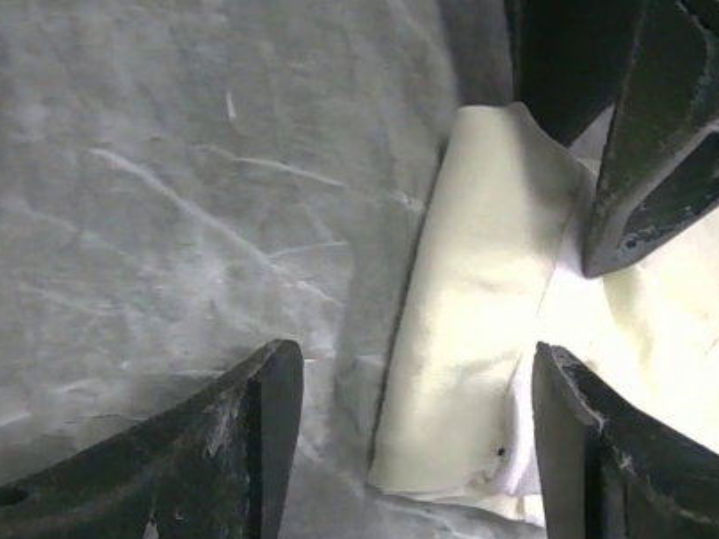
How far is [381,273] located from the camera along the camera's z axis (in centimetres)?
17.0

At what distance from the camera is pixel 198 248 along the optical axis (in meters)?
0.151

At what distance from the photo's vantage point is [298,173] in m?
0.163

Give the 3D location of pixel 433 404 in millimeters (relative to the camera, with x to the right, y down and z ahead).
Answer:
(16, 28, 162)

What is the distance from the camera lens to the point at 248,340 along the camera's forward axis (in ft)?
0.506

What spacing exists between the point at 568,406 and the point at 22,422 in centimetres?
8.9

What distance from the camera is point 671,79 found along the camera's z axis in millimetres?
111

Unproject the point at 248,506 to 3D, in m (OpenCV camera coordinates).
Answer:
(-0.018, 0.039, 0.129)

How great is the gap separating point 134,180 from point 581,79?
0.328ft

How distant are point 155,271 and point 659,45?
0.096 metres

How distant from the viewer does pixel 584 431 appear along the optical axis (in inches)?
4.09

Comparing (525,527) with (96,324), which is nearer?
(96,324)

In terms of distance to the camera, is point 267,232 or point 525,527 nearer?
point 267,232

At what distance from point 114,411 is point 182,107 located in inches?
2.28

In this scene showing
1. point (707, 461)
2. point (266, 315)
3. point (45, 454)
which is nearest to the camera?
point (707, 461)

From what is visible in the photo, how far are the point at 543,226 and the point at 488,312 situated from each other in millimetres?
24

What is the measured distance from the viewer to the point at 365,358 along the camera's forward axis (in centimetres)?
16.6

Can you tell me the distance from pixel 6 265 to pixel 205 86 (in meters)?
0.049

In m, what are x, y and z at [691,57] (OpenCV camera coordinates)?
(0.047, -0.030, 0.104)

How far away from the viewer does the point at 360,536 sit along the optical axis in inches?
6.36

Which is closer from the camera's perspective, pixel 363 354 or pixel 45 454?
pixel 45 454

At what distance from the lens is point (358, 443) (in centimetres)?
16.4

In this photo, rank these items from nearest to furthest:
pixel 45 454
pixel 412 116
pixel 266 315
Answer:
pixel 45 454
pixel 266 315
pixel 412 116
